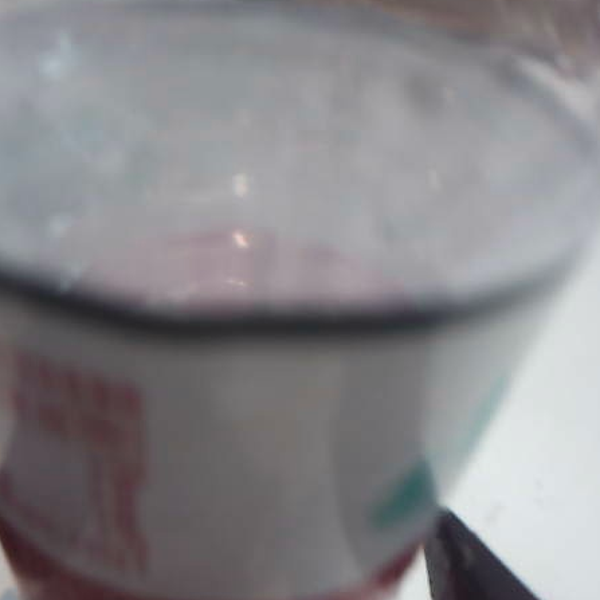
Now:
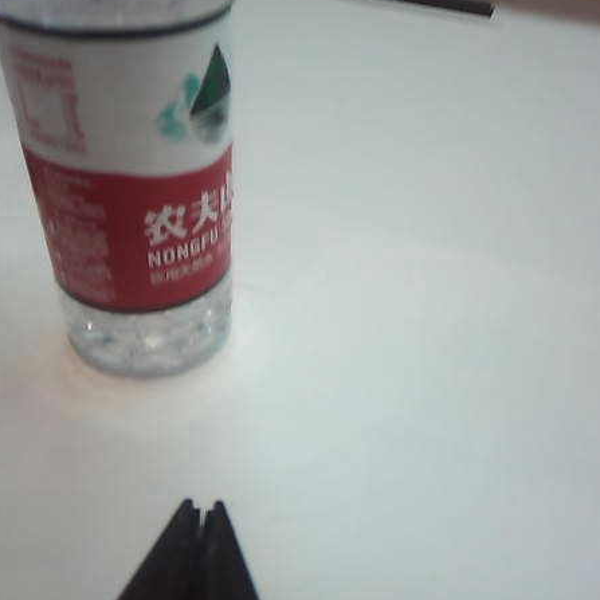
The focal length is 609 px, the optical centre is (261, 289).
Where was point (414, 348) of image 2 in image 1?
out of view
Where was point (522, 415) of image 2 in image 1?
out of view
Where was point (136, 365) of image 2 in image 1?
out of view
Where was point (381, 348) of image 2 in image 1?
out of view
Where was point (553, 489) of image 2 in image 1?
out of view
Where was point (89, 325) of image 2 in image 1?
out of view
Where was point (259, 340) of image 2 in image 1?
out of view
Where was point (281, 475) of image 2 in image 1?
out of view
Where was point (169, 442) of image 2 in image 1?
out of view
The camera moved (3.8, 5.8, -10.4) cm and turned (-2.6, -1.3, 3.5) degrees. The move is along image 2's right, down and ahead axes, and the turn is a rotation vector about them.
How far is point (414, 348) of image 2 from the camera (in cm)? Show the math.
Same point in image 1: out of view, so can't triangulate
Estimated depth ≈ 23.9 cm
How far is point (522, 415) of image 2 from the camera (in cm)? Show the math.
Same point in image 1: out of view, so can't triangulate
Estimated depth ≈ 21.7 cm
